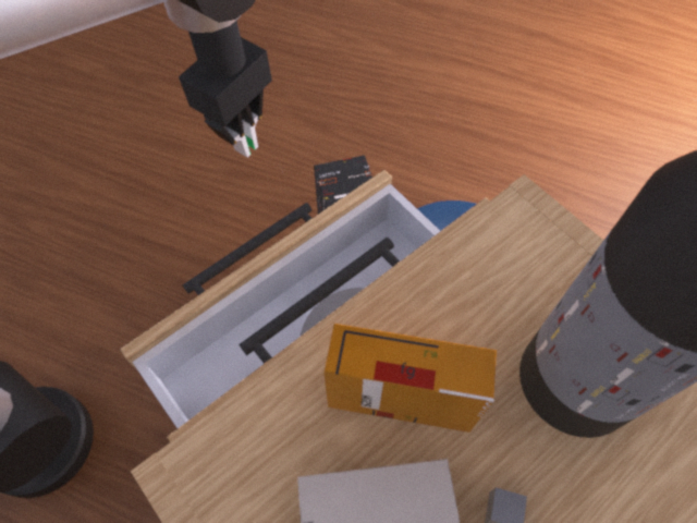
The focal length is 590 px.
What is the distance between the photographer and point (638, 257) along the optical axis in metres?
0.232

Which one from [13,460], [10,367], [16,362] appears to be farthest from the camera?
[16,362]

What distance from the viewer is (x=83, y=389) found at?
2.710 ft

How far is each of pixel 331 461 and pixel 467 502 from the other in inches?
3.36

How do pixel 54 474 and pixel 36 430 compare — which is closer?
pixel 36 430

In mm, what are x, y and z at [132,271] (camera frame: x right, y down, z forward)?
(-336, 16, 917)

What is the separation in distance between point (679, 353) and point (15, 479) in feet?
2.338

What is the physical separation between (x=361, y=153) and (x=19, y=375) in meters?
0.619

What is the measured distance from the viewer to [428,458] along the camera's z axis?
0.366 m

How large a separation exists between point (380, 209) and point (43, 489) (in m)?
0.547

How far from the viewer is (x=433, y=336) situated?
40.6 cm

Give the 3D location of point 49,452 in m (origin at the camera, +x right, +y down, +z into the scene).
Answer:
(-0.359, 0.230, 0.709)

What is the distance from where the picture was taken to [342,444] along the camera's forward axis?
0.371 metres

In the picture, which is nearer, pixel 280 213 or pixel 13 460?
pixel 13 460

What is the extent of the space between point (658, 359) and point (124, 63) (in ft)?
3.707

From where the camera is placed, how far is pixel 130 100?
1091 mm

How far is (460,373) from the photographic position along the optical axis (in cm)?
31.8

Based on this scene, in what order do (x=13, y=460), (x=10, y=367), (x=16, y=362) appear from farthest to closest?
(x=16, y=362) > (x=10, y=367) > (x=13, y=460)

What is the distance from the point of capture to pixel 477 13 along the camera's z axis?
120.6 centimetres

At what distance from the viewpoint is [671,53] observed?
1.148m

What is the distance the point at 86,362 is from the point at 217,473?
56.6 cm

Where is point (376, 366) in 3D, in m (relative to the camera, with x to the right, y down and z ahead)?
(0.015, 0.057, 0.320)
